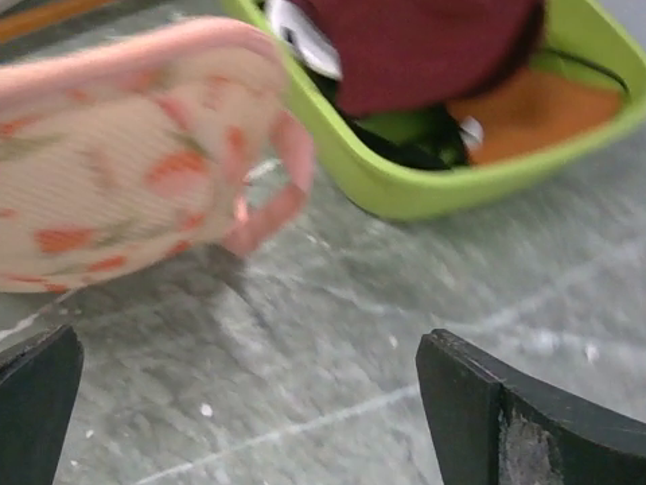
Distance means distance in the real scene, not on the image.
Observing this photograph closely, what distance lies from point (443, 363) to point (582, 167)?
0.442 metres

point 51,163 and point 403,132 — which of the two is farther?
point 403,132

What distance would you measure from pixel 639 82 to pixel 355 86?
21.9 cm

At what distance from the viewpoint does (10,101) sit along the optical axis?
15.8 cm

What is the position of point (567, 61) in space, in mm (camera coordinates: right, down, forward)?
(201, -150, 511)

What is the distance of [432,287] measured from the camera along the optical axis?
0.422 metres

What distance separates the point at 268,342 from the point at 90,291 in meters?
0.121

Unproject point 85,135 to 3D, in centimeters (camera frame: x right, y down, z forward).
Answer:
(-7.5, -3.4, 18.0)

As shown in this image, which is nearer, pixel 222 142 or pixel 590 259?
pixel 222 142

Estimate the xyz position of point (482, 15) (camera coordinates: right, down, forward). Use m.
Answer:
(0.108, -0.155, 0.418)

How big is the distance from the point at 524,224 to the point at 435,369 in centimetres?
36.2

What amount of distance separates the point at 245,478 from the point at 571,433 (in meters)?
0.281

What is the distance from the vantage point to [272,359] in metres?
0.369

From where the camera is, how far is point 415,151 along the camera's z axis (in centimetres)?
45.8

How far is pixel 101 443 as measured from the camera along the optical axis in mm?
319

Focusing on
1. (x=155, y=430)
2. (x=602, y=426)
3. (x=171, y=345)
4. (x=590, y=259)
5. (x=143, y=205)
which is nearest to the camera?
(x=602, y=426)

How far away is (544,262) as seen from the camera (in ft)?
1.488

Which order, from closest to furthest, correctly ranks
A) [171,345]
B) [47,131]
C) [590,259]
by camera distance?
[47,131] < [171,345] < [590,259]

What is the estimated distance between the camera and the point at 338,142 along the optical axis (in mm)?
393

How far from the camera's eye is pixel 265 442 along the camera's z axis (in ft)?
1.112

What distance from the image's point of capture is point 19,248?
0.205 m

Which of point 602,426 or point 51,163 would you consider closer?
point 602,426

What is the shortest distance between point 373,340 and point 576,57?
0.298 metres
